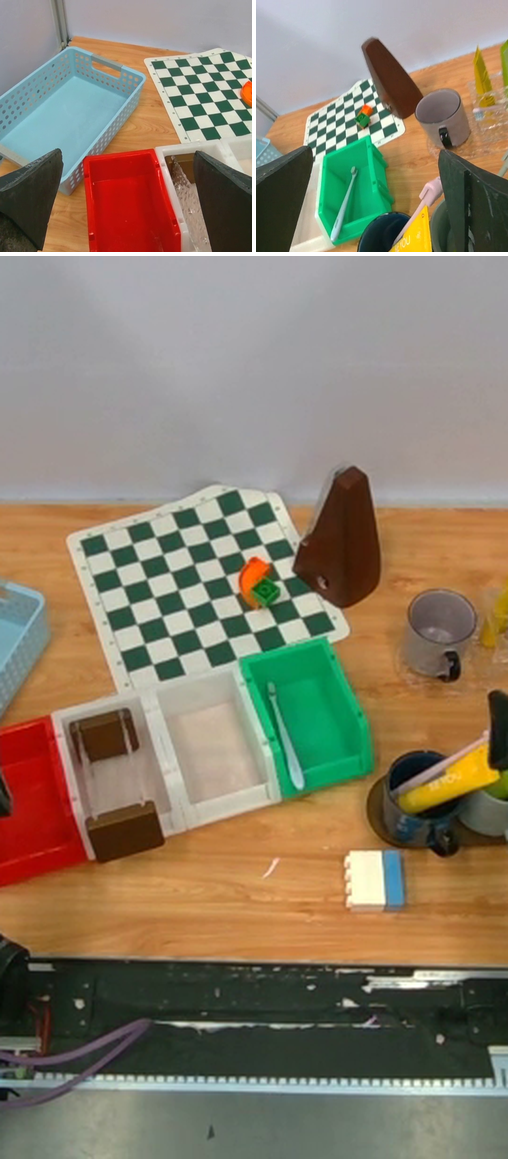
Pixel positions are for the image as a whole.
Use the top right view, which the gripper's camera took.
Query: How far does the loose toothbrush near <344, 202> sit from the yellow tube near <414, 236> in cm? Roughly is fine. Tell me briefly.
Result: Approximately 23 centimetres.
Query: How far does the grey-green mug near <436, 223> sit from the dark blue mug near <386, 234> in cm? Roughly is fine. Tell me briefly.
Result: Approximately 8 centimetres.
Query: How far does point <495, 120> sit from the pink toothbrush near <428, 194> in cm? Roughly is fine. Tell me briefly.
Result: Approximately 21 centimetres.
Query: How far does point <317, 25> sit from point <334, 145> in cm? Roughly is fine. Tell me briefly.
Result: Approximately 37 centimetres.
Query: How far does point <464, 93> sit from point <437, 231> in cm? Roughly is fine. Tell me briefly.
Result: Approximately 36 centimetres.
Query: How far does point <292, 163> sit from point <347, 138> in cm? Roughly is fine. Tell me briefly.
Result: Approximately 54 centimetres.
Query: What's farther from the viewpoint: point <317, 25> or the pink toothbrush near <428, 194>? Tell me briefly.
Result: point <317, 25>
